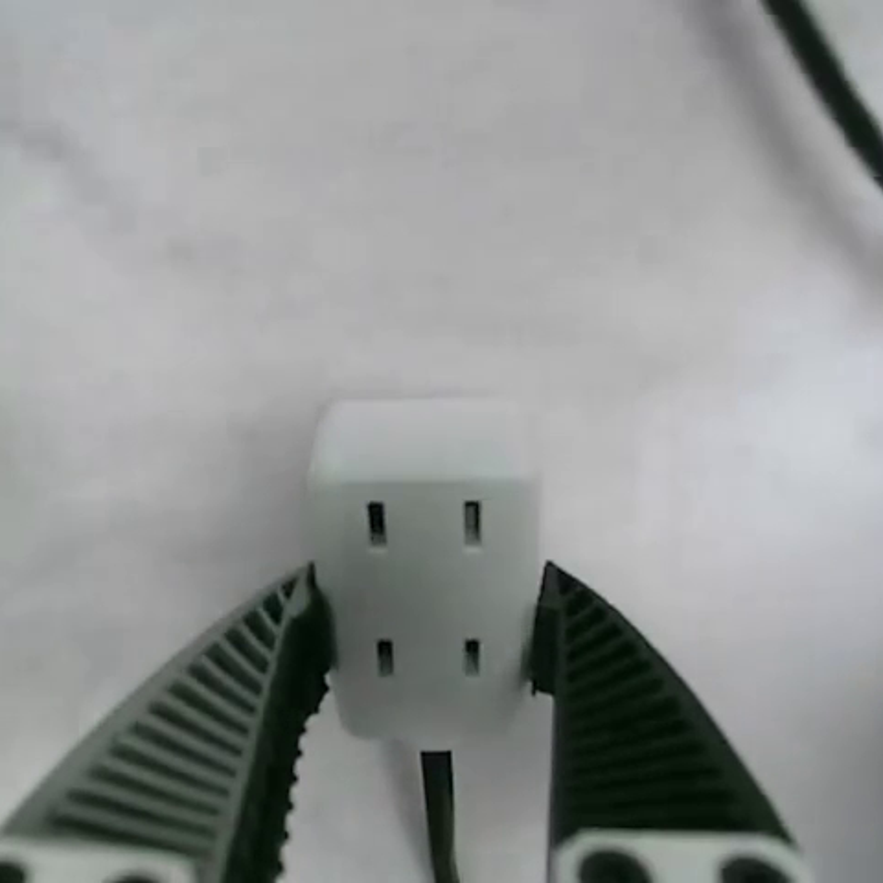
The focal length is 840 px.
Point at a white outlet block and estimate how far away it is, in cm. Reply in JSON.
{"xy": [424, 482], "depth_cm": 9.9}
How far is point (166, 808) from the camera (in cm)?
8.1
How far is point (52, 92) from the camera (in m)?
0.081
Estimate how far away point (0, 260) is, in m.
0.091
